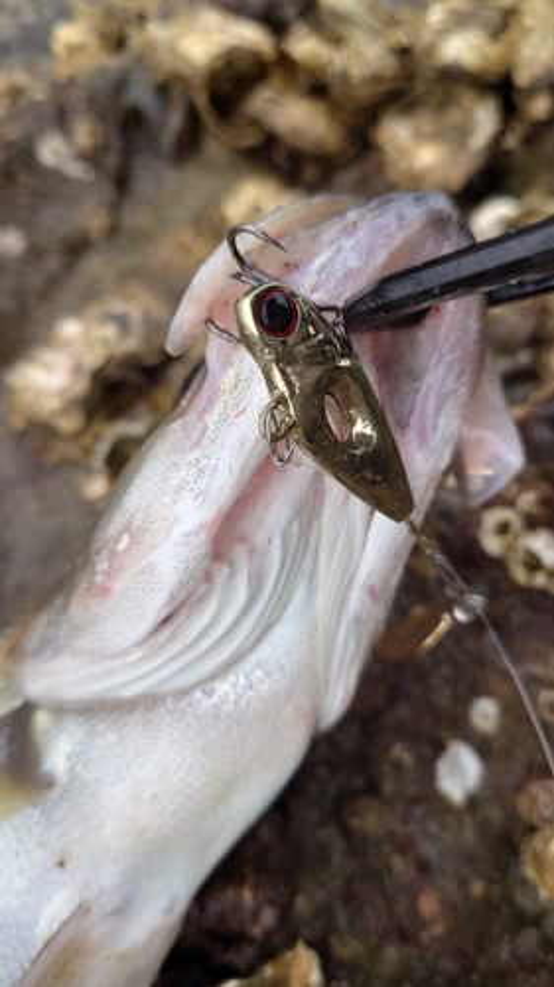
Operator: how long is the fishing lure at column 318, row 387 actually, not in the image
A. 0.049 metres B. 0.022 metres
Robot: A.
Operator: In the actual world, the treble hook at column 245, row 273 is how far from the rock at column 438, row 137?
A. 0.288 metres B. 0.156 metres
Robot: B.
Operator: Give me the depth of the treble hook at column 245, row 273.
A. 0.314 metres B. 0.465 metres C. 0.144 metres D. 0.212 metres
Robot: C.
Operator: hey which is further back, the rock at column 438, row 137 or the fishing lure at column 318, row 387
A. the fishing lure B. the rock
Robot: B.
